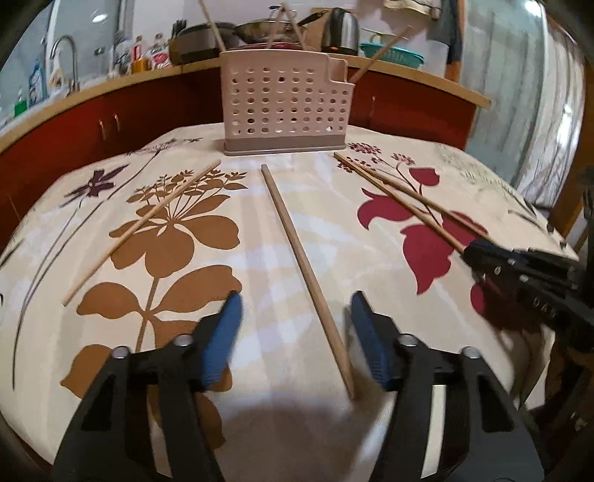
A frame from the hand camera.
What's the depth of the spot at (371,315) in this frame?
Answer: around 94 millimeters
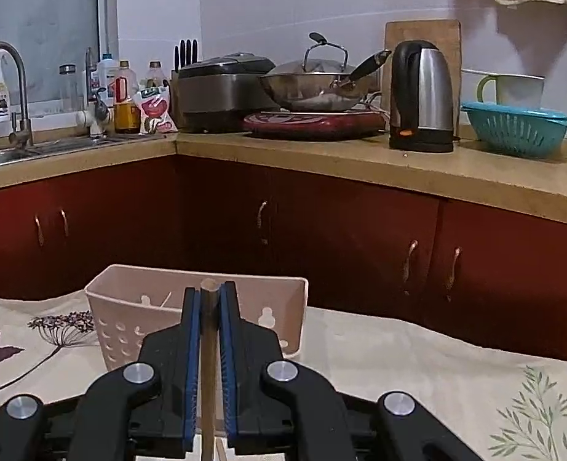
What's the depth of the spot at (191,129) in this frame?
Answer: around 1127 millimeters
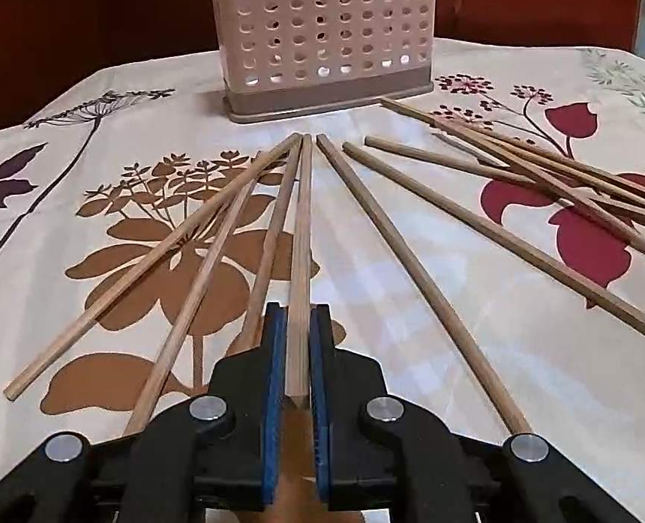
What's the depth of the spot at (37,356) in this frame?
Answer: around 178 millimeters
